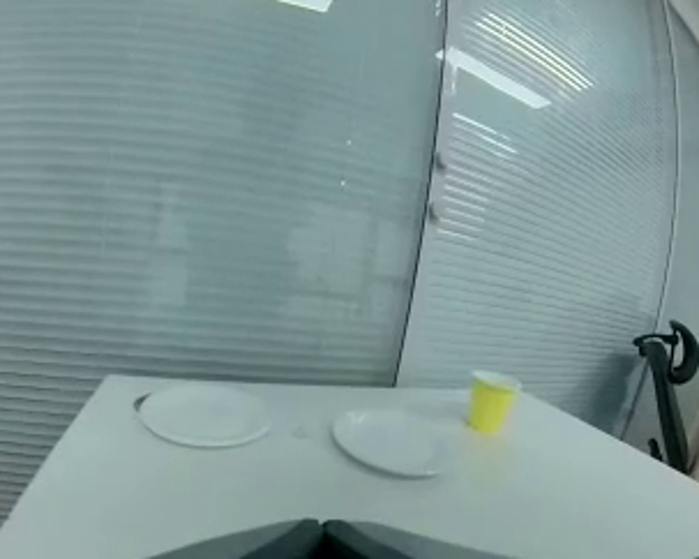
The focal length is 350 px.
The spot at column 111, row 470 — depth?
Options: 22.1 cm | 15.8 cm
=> 22.1 cm
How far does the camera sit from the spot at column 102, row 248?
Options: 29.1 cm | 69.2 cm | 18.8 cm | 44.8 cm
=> 44.8 cm
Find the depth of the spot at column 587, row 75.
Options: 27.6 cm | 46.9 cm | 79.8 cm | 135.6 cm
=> 79.8 cm
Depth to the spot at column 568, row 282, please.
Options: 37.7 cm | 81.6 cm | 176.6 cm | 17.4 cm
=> 81.6 cm
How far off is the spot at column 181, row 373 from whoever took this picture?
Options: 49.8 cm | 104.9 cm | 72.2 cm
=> 49.8 cm
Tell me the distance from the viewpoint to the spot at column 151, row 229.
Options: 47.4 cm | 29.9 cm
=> 47.4 cm
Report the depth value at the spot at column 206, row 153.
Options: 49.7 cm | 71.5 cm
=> 49.7 cm
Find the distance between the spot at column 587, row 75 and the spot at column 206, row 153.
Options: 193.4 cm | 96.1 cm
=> 96.1 cm
